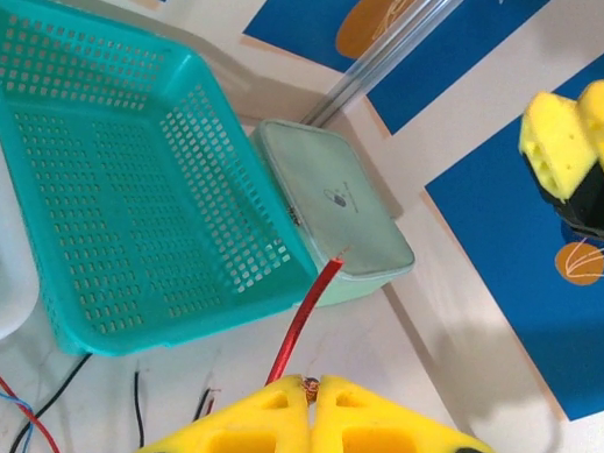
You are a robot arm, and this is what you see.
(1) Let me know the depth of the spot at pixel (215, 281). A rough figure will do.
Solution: Roughly 52 centimeters.
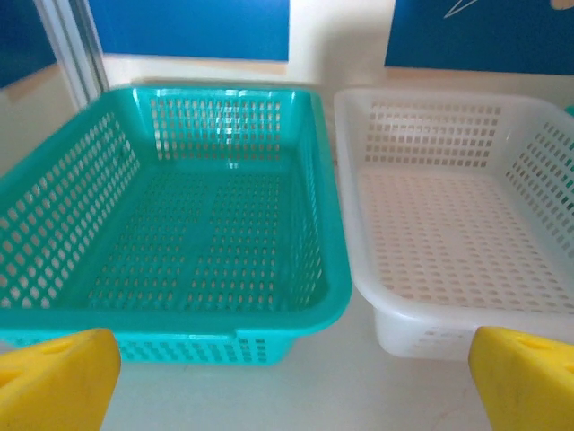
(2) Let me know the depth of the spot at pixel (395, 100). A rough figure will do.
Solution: Roughly 44 centimeters.
